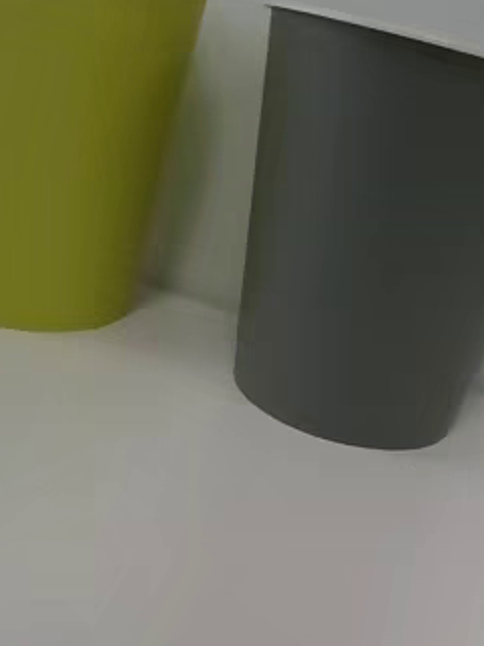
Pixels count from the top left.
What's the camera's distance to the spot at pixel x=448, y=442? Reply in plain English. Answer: It's 518mm away.
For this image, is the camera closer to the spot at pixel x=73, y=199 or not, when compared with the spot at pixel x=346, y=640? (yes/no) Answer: No
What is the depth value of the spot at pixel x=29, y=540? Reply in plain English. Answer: It's 336mm away.
